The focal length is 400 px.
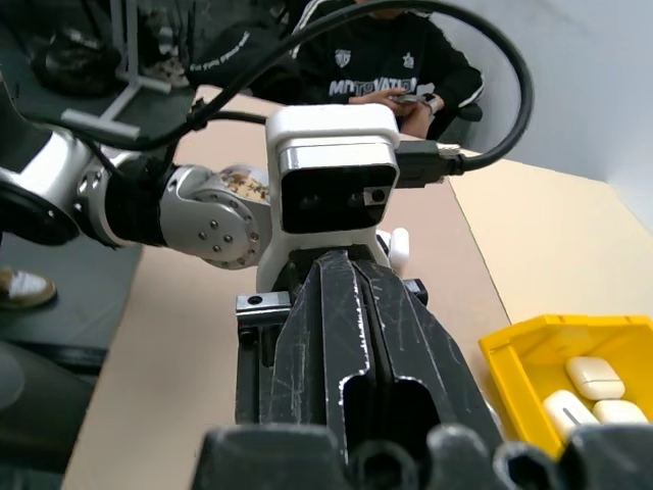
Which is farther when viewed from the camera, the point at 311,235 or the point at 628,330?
the point at 628,330

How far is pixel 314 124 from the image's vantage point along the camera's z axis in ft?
0.452

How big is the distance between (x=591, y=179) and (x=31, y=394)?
94.7cm

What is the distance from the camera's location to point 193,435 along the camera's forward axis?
0.901ft

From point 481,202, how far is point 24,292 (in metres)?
1.088

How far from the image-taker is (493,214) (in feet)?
1.907

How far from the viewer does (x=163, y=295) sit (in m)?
0.334

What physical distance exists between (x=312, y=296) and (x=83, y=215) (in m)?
0.246

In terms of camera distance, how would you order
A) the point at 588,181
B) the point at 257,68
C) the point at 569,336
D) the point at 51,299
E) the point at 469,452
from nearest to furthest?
the point at 469,452 < the point at 257,68 < the point at 569,336 < the point at 588,181 < the point at 51,299

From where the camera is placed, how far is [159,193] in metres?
0.257

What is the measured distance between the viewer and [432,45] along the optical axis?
3.421ft

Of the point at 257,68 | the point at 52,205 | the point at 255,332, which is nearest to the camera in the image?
the point at 255,332

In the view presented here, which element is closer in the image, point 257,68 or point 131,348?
point 257,68

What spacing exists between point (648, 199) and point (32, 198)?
2.798 ft

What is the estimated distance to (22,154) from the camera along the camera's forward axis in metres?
0.240

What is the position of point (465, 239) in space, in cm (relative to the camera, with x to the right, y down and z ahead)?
(18.9, -0.6, 52.3)

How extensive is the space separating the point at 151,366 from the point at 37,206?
0.438 ft

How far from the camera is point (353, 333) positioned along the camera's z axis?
0.064 meters

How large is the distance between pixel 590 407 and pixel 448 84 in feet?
2.898

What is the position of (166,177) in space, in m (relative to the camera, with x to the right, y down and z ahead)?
(-0.100, -0.043, 0.259)

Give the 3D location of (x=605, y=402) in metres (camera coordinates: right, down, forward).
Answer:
(0.266, 0.148, 0.371)

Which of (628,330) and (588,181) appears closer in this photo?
(628,330)

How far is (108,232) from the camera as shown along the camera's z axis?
271 millimetres
